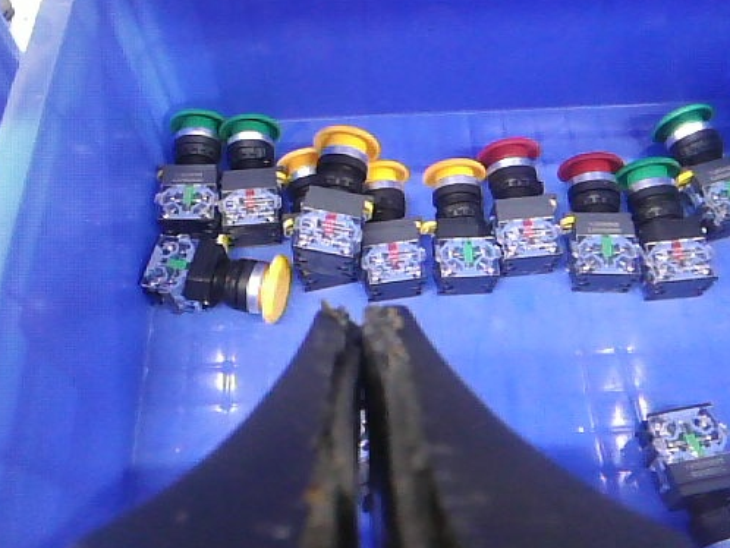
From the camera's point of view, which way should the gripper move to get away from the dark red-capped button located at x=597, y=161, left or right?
left

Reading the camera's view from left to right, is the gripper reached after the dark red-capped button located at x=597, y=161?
no

